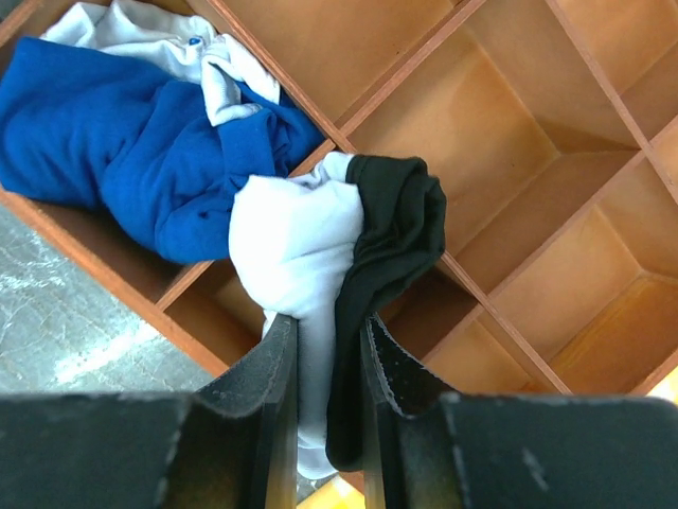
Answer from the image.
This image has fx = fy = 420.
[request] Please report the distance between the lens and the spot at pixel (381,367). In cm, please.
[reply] Roughly 9.0 cm.
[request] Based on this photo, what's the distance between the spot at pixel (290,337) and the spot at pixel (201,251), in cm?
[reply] 4.2 cm
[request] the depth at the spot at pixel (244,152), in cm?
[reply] Maybe 12.5 cm.
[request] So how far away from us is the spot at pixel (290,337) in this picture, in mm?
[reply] Estimated at 110 mm.
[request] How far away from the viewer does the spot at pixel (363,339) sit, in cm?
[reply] 11.2 cm.
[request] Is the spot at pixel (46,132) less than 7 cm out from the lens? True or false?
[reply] False
